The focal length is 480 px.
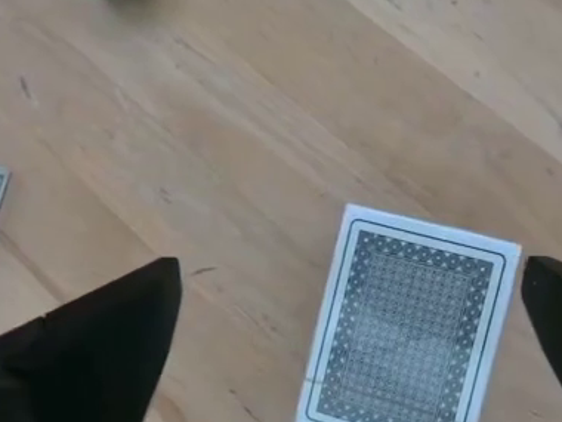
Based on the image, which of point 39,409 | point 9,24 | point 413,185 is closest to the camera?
point 39,409

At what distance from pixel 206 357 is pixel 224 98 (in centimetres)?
11.6

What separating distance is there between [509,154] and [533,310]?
10.2cm

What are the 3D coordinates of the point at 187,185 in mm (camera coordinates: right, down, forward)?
(-42, -12, 218)

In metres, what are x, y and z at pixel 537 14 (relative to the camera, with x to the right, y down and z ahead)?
(0.103, -0.079, 0.182)

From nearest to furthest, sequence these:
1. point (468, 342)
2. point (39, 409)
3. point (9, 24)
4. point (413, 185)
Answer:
point (39, 409) < point (468, 342) < point (413, 185) < point (9, 24)

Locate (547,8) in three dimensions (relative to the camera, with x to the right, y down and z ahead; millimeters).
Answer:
(107, -81, 181)

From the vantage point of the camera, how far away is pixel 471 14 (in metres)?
0.188

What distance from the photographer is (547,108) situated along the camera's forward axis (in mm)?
182

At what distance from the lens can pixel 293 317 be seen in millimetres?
207

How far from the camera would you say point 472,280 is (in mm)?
173

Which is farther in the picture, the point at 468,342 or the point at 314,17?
the point at 314,17

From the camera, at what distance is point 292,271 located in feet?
0.680

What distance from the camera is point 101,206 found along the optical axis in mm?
229

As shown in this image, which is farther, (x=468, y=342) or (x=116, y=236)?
(x=116, y=236)

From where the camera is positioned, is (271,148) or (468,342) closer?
(468,342)

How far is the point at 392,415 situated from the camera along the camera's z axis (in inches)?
7.10

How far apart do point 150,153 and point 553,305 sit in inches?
7.04

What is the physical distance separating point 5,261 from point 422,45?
0.221 meters

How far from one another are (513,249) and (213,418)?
14.6cm

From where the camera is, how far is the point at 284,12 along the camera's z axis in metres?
0.206

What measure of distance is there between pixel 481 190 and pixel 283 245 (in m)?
0.085

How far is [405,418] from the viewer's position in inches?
7.05
